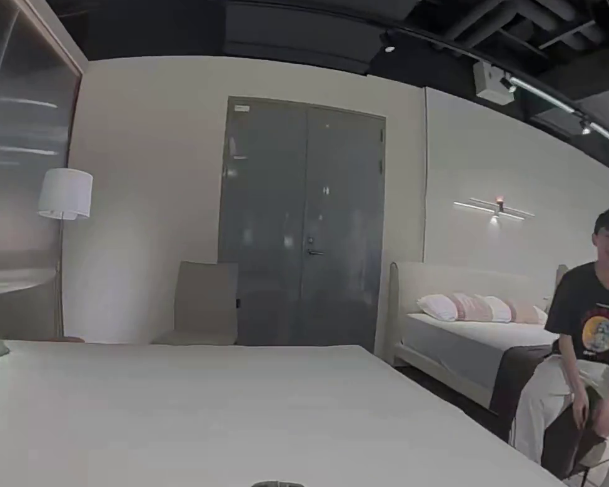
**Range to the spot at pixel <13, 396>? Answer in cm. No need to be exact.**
62 centimetres

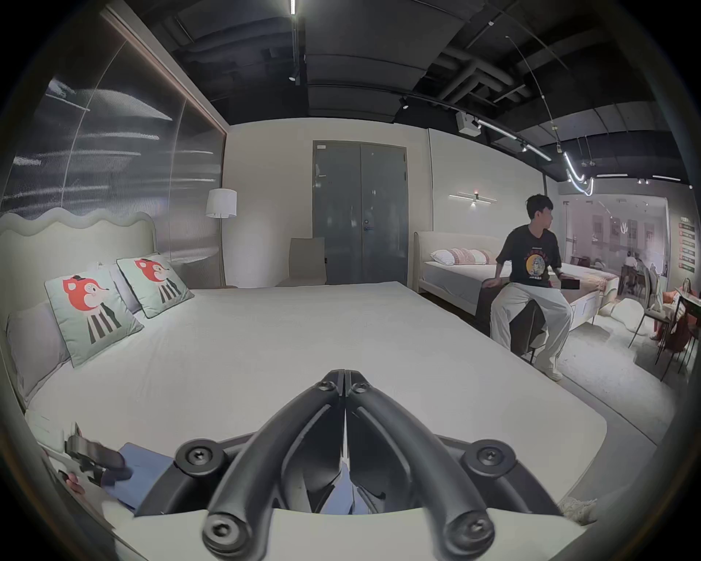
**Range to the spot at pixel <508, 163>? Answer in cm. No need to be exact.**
305 centimetres

